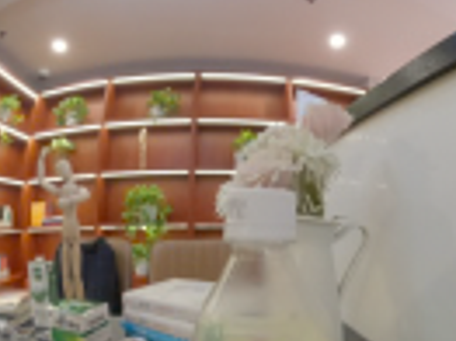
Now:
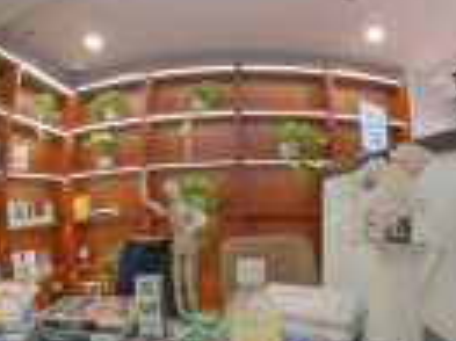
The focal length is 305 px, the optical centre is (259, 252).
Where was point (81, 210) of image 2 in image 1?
[39, 217]
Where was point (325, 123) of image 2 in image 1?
hidden
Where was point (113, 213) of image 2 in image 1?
hidden
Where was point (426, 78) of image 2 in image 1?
hidden
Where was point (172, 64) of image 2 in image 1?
[133, 71]
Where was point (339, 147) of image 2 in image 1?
hidden
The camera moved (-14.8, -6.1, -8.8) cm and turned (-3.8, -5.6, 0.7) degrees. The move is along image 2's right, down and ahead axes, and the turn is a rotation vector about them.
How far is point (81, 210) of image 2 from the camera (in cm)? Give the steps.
In image 1: (39, 217)
Lens distortion: too large to triangulate
Depth by eye ≈ 244.9 cm
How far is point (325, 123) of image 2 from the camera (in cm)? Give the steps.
In image 1: hidden, so can't triangulate
Depth by eye ≈ 248.6 cm
